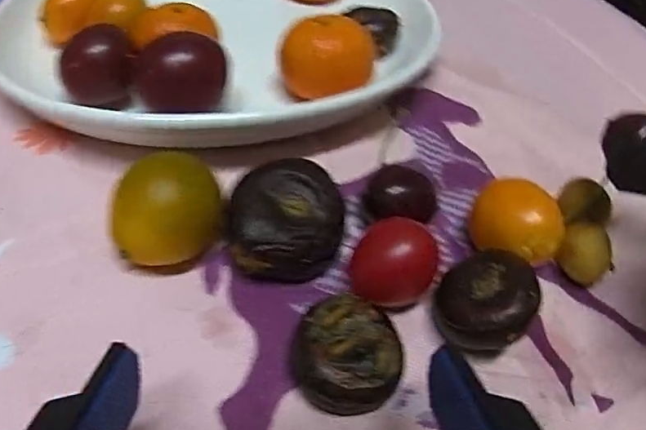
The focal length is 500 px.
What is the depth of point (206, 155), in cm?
20.6
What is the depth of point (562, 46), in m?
0.312
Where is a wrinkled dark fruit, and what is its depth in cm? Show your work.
Position in the image: (349, 354)
Endpoints: (321, 409), (373, 305)
Span in pixels = √((373 − 321)² + (409 − 305)²) = 116 px
Real span ≈ 3.5 cm
Depth = focal length × real span / span in pixels = 500 × 3.5 / 116 = 15.1 cm
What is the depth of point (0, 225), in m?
0.180
